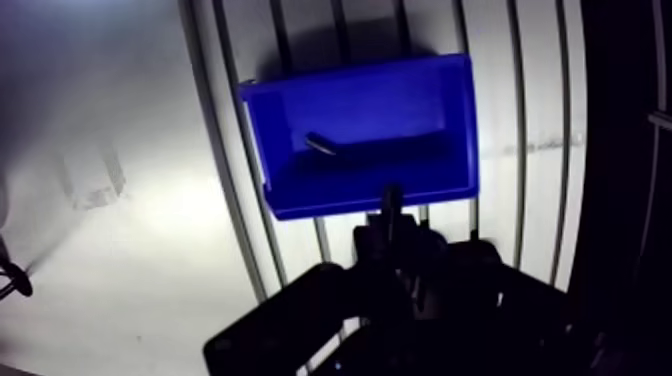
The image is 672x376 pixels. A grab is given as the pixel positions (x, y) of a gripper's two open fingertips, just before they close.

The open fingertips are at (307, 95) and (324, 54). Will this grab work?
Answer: No

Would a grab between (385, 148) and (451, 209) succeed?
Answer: Yes

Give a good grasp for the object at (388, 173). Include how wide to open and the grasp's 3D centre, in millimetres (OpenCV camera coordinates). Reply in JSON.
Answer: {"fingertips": [[378, 147], [386, 213]], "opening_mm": 56, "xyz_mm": [48, -8, 300]}

